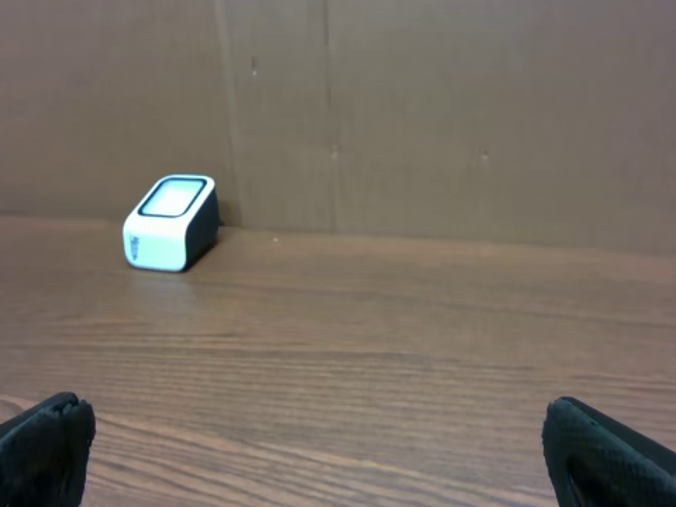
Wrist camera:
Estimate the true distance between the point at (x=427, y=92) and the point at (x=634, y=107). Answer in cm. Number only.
22.7
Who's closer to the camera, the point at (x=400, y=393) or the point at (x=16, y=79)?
point at (x=400, y=393)
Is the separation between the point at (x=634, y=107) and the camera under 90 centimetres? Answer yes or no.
Yes.
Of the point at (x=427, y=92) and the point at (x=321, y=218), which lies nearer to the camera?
point at (x=427, y=92)
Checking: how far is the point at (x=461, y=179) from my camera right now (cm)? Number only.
58.8
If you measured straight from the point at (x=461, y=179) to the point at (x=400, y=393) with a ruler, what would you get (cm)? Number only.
32.3
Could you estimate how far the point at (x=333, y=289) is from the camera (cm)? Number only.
51.6
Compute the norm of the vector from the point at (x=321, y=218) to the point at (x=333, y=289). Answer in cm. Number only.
17.1
